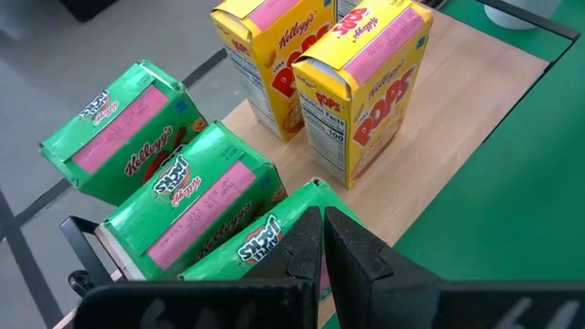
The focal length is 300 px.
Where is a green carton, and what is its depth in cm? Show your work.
Position in the image: (112, 145)
Endpoints: (71, 182), (180, 83)
Apparent size = sqrt((180 - 71)^2 + (182 - 83)^2) = 147 px
Actual size ≈ 7.4 cm
Distance from the camera = focal length * actual size / apparent size = 300 * 7.4 / 147 = 15.1 cm
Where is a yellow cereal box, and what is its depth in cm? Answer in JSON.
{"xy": [356, 69], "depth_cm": 14.5}
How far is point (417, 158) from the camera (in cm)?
25.5
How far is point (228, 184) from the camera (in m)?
0.13
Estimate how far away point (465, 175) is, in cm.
38.9
